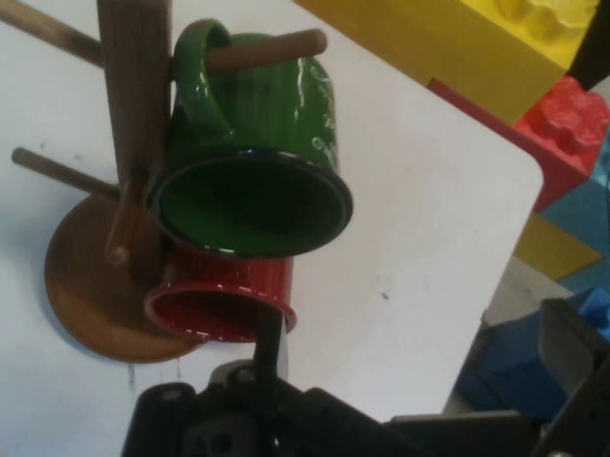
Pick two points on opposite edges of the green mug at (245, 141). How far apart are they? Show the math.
True size ≈ 7.3 cm
Edge pixels: (170, 129), (336, 156)
Apparent size = √((336 − 170)² + (156 − 129)²) = 168 px
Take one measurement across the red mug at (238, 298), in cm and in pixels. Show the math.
True size ≈ 8.2 cm
Edge pixels: (154, 289), (289, 304)
Apparent size = √((289 − 154)² + (304 − 289)²) = 136 px
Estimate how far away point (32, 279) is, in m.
0.443
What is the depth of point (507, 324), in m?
1.109
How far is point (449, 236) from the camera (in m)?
0.547
